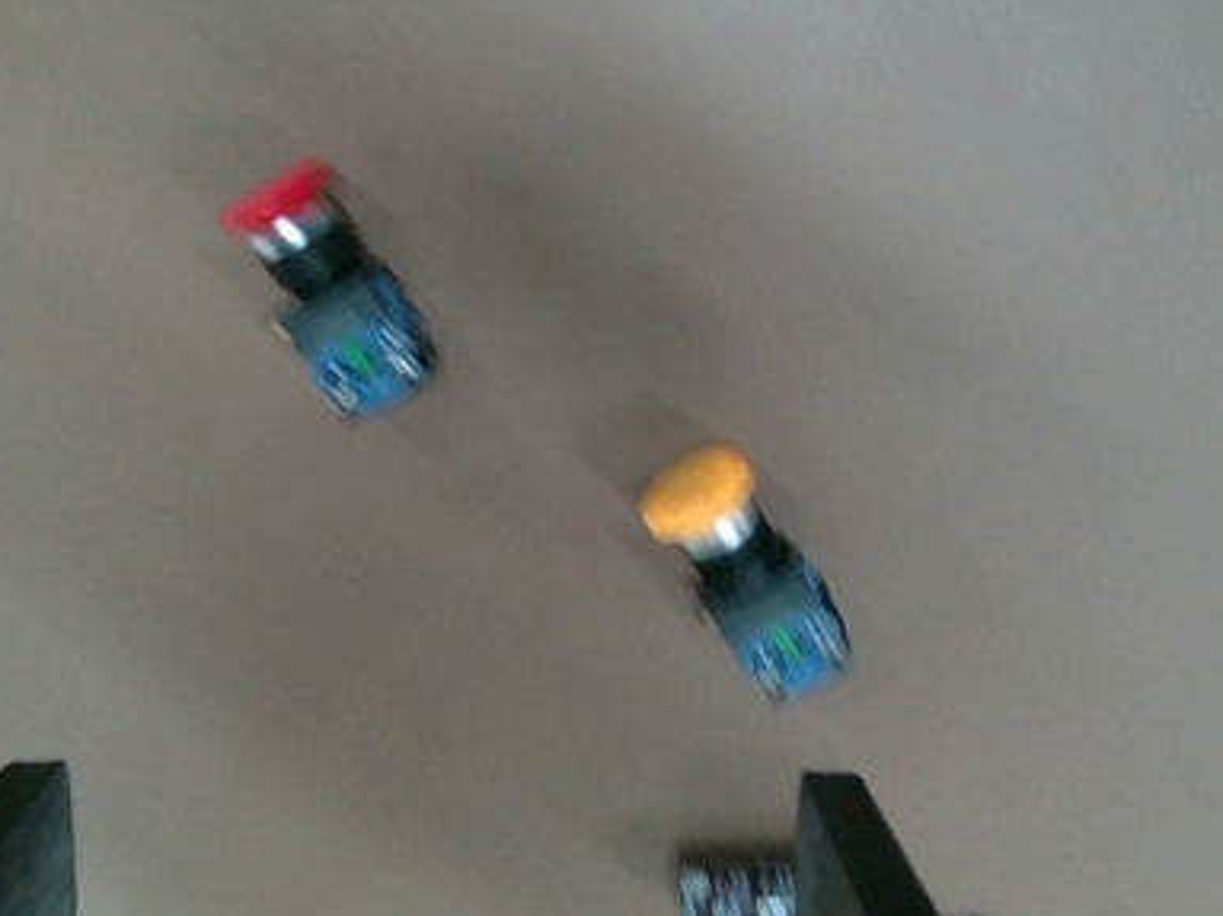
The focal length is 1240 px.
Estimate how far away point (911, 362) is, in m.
0.404
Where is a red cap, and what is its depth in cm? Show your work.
Pixel: (298, 189)
Endpoints: (227, 225), (333, 172)
Apparent span = √((333 − 227)² + (225 − 172)²) = 119 px
Real span ≈ 3.7 cm
Depth = focal length × real span ÷ apparent span = 1240 × 3.7 ÷ 119 = 38.6 cm
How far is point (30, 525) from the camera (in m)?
0.460
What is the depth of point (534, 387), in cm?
42.1
